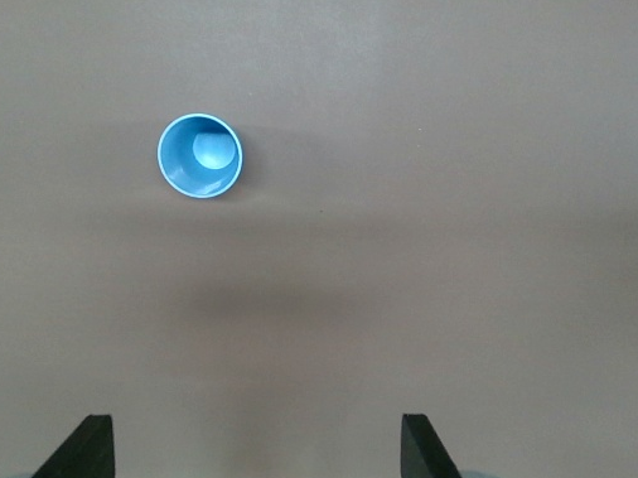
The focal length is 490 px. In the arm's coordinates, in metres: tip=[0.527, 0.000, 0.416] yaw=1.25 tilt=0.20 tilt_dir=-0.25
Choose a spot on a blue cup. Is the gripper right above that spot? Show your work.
Blue cup: pixel (201, 158)
Spot straight below the gripper: (275, 190)
Gap right in the picture ~ -0.085 m
Gap up in the picture ~ 0.039 m
Picture right, in the arm's axes = (cos(yaw), sin(yaw)) = (cos(1.25), sin(1.25)) = (0.315, 0.949)
Picture up, in the arm's axes = (-sin(yaw), cos(yaw)) = (-0.949, 0.315)
Move = gap right * picture right + gap up * picture up = -0.085 * (0.315, 0.949) + 0.039 * (-0.949, 0.315) = (-0.064, -0.068) m
New position = tip + move = (0.527, 0.000) + (-0.064, -0.068) = (0.463, -0.068) m
Length of the move = sqrt((-0.064)**2 + (-0.068)**2) = 0.093 m
Lined up (within 0.02 m)? 0.093 >= 0.02, so no
